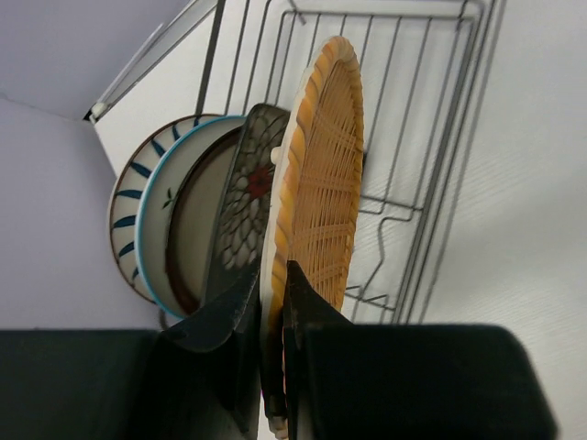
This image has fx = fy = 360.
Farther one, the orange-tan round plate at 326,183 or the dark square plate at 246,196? dark square plate
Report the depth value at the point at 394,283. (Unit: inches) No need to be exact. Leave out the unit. 16
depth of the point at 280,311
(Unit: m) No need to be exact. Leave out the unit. 0.10
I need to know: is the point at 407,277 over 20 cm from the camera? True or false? True.
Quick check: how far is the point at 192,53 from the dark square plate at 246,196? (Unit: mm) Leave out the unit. 332
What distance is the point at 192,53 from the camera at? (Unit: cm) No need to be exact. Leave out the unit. 50
